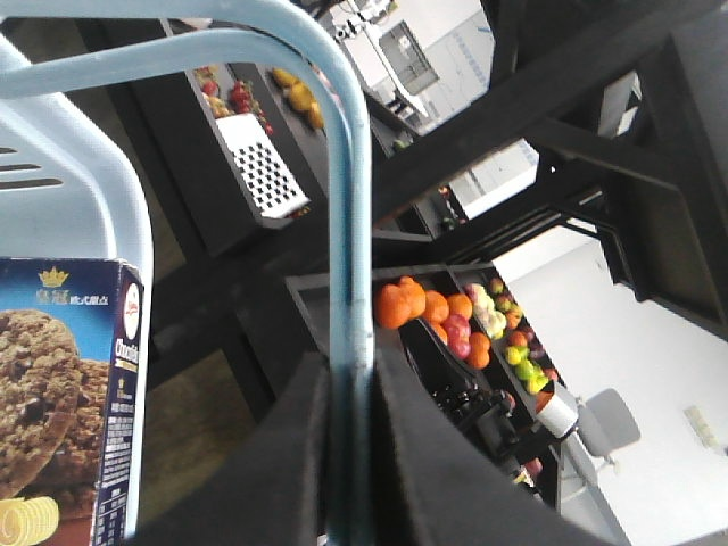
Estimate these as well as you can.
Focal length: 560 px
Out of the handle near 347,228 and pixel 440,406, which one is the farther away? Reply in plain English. pixel 440,406
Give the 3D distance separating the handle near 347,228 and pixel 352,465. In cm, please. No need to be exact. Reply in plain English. I get 4 cm.
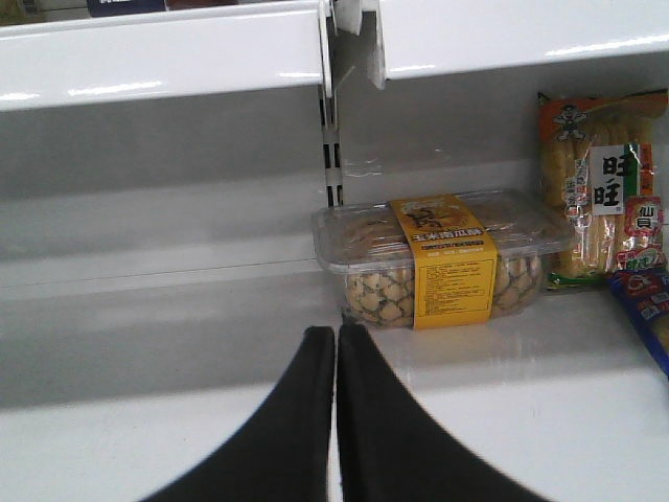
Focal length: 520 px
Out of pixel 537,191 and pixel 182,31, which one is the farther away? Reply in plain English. pixel 537,191
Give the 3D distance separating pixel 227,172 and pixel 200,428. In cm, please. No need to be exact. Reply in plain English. I get 28 cm.
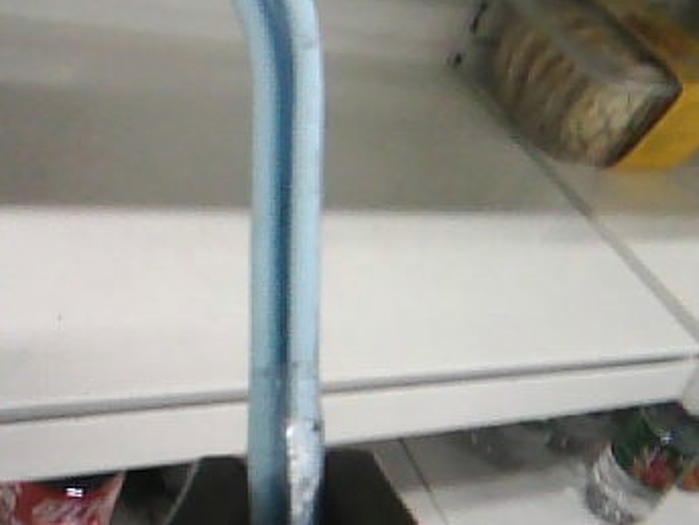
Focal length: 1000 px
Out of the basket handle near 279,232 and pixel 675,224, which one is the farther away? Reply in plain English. pixel 675,224
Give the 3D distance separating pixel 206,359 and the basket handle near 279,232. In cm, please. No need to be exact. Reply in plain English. I get 39 cm.
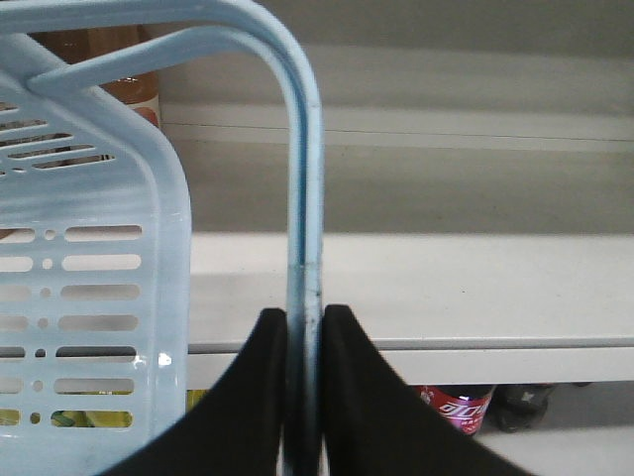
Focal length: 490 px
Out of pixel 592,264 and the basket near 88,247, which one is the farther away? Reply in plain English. pixel 592,264
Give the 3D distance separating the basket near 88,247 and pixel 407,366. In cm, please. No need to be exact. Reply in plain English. I get 23 cm.
